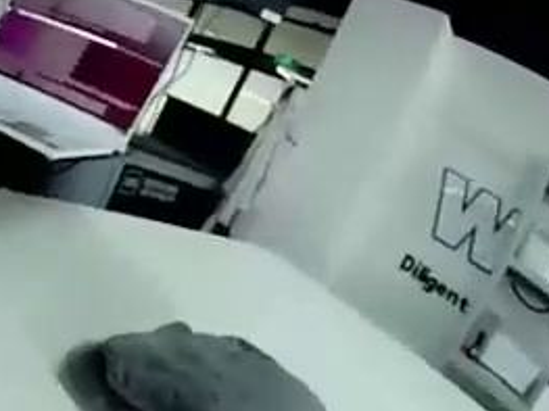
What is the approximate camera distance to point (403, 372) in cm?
89.5

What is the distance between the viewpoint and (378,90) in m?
2.887

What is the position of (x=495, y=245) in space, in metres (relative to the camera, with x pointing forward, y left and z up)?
(2.613, -1.459, -0.195)

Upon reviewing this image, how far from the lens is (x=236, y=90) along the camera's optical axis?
420.7 cm

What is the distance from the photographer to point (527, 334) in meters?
2.407

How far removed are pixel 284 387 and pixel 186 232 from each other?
65.3cm

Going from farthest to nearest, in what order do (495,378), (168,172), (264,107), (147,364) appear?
(264,107), (168,172), (495,378), (147,364)

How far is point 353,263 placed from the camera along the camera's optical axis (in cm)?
295.9

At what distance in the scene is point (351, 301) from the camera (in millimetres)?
2923

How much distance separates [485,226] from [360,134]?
1.014m

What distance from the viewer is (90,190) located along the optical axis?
7.611ft

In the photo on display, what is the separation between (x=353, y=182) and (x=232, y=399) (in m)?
2.651

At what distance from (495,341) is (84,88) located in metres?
2.387

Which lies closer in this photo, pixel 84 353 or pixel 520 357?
pixel 84 353

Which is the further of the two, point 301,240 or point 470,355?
point 301,240

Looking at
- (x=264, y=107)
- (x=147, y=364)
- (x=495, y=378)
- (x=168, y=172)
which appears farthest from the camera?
(x=264, y=107)

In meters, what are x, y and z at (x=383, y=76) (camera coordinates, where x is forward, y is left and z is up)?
(2.888, -0.775, 0.881)

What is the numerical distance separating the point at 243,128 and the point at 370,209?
148.8 centimetres

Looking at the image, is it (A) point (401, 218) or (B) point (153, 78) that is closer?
(B) point (153, 78)

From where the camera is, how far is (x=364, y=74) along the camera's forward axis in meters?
2.946

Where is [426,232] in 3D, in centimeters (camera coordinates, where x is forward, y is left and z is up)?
(281.2, -102.0, -14.7)

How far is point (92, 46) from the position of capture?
67.3 centimetres

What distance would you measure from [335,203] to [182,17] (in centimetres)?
229.9
